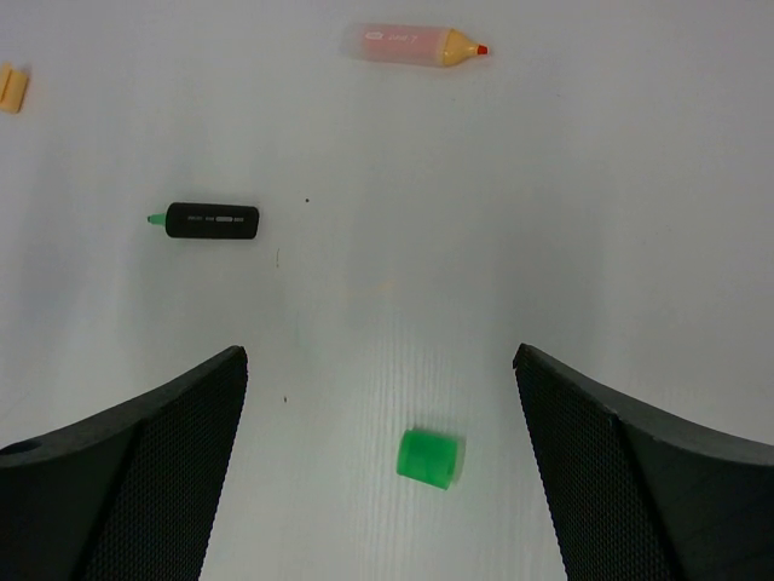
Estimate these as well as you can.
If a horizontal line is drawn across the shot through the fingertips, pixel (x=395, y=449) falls below it.
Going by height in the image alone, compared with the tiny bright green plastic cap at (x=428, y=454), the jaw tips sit higher.
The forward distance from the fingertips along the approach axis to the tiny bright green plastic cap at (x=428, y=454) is 22 millimeters.
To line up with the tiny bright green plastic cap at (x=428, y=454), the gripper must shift right.
